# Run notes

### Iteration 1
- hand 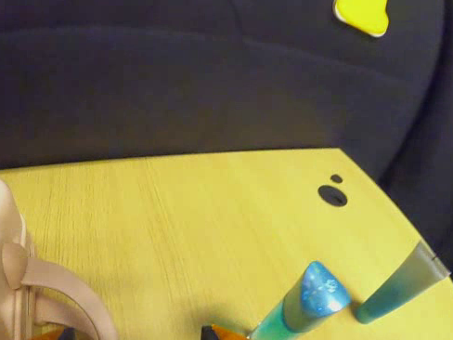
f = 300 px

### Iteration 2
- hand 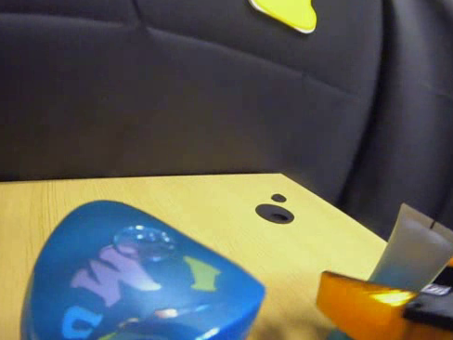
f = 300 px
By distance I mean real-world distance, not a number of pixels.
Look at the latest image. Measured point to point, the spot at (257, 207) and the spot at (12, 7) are 40.8 cm apart.
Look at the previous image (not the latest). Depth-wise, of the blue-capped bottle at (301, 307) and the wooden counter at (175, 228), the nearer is the blue-capped bottle.
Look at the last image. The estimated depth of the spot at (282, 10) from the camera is 37.1 cm.
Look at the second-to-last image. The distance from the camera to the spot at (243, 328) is 26.5 cm.
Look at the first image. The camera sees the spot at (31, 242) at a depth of 22.2 cm.
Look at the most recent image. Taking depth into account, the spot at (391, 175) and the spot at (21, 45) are 70.7 cm apart.
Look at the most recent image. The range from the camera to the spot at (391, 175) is 60.5 cm.
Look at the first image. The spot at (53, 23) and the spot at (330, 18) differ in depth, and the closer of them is the spot at (53, 23).
